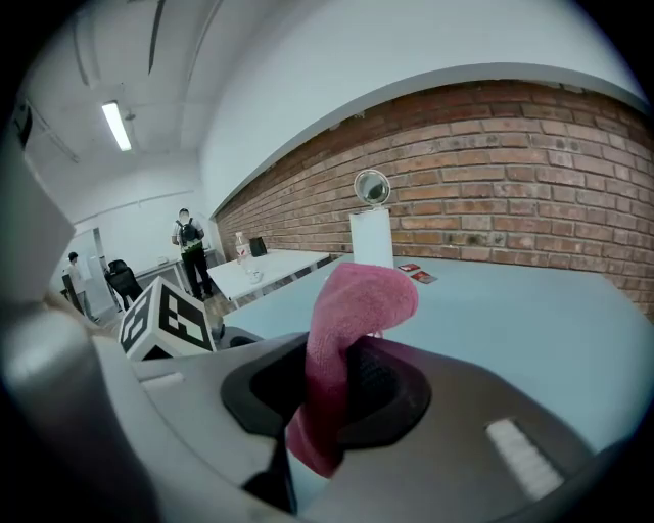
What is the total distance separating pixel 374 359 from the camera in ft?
0.219

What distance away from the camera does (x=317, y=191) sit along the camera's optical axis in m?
0.861

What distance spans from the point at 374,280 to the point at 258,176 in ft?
4.992

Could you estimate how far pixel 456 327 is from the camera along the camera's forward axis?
22.8 cm

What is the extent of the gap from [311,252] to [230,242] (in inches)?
87.38

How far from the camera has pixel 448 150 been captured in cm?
40.8

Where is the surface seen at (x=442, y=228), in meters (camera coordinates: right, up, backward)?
(0.428, 0.107, -0.508)

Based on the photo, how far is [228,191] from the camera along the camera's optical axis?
1519mm

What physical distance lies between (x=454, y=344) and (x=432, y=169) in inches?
22.52

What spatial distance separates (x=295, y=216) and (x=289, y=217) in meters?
0.074

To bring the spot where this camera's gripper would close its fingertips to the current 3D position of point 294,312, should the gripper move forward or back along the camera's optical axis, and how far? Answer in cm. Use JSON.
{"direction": "forward", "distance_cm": 27.2}

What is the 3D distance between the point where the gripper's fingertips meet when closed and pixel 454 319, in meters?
0.300

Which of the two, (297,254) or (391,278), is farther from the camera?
(297,254)

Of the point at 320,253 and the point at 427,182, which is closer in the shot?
the point at 427,182

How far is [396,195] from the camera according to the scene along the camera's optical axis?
0.590 metres

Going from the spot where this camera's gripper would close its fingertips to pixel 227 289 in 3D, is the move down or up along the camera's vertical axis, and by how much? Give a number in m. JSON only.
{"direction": "down", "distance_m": 0.092}

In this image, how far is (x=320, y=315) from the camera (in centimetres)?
9.3

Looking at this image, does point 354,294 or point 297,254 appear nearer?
point 354,294

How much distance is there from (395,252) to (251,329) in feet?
2.034

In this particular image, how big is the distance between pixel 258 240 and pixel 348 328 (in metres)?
1.236

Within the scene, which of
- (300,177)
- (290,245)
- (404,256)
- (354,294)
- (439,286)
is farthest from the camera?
(290,245)

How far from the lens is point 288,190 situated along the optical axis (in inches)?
40.44

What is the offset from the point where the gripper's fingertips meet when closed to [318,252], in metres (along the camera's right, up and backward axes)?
(-0.070, 0.076, -0.882)

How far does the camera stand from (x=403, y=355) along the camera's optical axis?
0.196 feet

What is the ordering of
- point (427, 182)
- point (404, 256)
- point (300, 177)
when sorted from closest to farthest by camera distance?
point (427, 182) → point (404, 256) → point (300, 177)

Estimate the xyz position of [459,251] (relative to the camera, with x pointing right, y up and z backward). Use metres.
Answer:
(0.490, 0.017, -0.488)

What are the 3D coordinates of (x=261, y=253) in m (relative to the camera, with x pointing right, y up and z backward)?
(-0.552, 0.020, -1.172)
